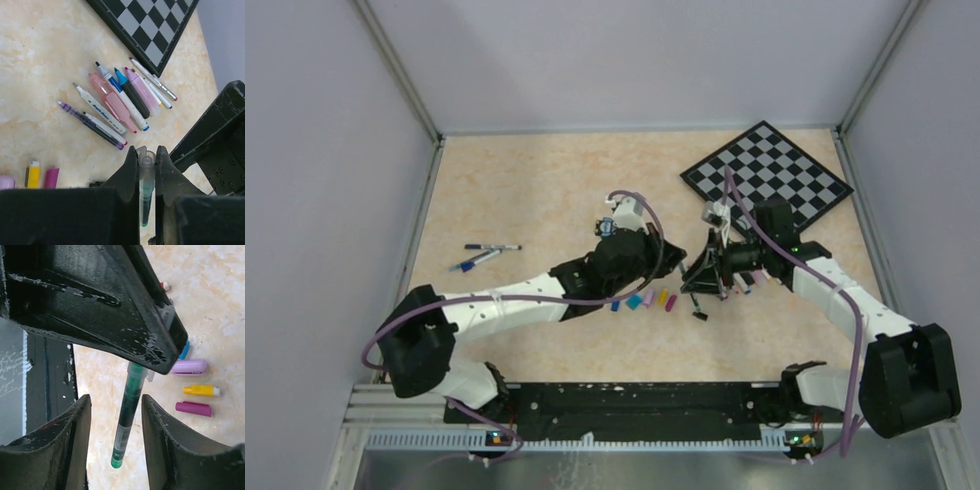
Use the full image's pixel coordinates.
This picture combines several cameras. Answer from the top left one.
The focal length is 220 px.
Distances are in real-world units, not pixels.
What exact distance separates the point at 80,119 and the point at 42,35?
0.396 feet

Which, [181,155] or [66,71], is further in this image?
[66,71]

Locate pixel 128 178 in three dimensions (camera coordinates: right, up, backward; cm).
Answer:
(0.3, -2.3, -9.1)

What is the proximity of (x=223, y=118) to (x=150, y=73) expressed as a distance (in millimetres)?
279

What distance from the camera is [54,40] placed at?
0.316m

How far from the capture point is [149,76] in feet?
1.341

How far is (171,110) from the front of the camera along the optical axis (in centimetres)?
44.6

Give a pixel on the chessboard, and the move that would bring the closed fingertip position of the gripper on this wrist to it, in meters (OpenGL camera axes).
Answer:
(155, 26), offset (0.045, 0.204, -0.271)

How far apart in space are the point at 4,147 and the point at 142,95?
0.720 ft

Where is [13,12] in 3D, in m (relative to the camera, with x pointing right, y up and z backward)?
(-0.134, 0.136, -0.289)

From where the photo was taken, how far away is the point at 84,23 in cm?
34.9

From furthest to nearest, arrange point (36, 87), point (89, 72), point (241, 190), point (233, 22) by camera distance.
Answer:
1. point (233, 22)
2. point (89, 72)
3. point (36, 87)
4. point (241, 190)

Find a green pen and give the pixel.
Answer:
(145,190)

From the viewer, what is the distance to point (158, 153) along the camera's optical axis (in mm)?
126

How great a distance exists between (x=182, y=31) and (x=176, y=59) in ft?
0.205

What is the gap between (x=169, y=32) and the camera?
443 mm

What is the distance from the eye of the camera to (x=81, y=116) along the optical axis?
317 millimetres

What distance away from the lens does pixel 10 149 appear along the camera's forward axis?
0.876 feet

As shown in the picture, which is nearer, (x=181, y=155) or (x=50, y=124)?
(x=181, y=155)
